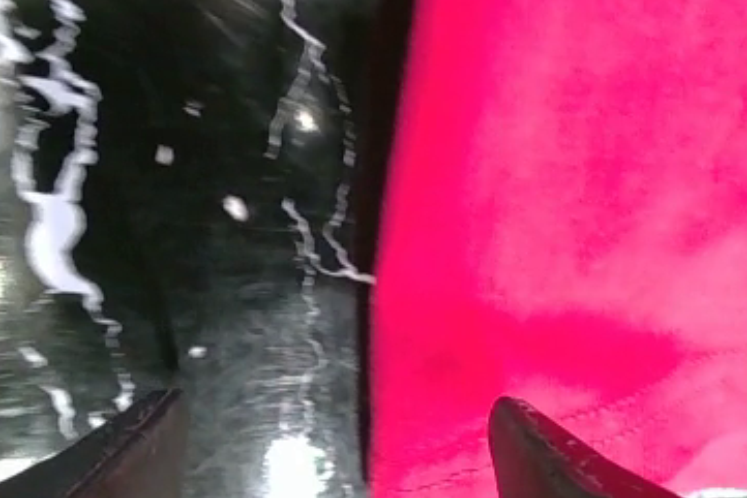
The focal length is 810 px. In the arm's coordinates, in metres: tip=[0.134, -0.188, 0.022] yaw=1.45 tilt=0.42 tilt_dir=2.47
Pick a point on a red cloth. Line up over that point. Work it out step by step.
Red cloth: pixel (710, 36)
Where the gripper would land: (321, 376)
Gap right in the picture ~ 0.066 m
Gap up in the picture ~ 0.066 m
Picture right, in the arm's axes = (cos(yaw), sin(yaw)) = (cos(1.45), sin(1.45)) = (0.121, 0.993)
Picture up, in the arm's axes = (-sin(yaw), cos(yaw)) = (-0.993, 0.121)
Move = gap right * picture right + gap up * picture up = 0.066 * (0.121, 0.993) + 0.066 * (-0.993, 0.121) = (-0.058, 0.074) m
New position = tip + move = (0.134, -0.188) + (-0.058, 0.074) = (0.076, -0.114) m
Distance to move = sqrt((-0.058)**2 + 0.074**2) = 0.094 m
Lined up to begin with (within 0.02 m)? 0.094 >= 0.02, so no
